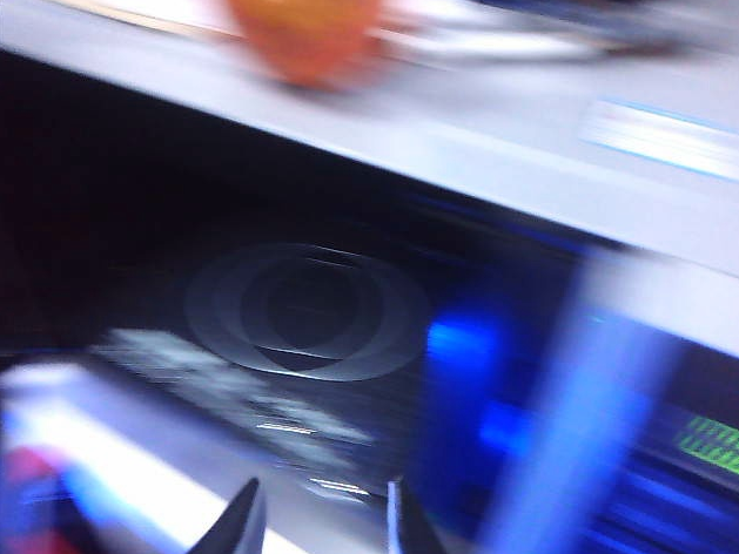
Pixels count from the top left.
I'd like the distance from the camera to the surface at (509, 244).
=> It's about 0.163 m away.
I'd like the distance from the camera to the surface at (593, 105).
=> It's about 0.231 m away.
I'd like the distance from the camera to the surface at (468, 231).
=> It's about 0.167 m away.
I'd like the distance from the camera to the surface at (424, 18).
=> It's about 0.311 m away.
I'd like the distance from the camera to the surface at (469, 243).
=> It's about 0.170 m away.
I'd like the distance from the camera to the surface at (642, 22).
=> It's about 0.305 m away.
